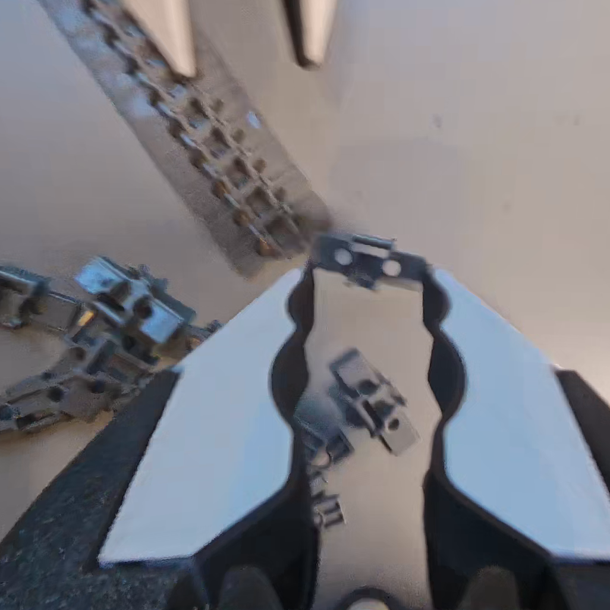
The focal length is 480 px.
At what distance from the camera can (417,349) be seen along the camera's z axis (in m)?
0.169

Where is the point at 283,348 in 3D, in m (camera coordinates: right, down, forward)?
(-0.004, 0.009, 0.100)

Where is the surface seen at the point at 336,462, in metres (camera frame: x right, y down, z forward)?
(0.012, 0.055, 0.165)

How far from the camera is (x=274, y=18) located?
17.6 centimetres

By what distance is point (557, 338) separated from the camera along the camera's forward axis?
0.167 m

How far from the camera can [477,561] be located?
0.068 metres

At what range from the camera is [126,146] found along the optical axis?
17.6 centimetres

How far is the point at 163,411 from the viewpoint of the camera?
0.288 ft

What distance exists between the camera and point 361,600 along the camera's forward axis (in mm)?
163

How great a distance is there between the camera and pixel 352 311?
0.171 meters

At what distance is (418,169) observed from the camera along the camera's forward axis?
172mm

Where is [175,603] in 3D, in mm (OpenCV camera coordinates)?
(-15, 36, 60)
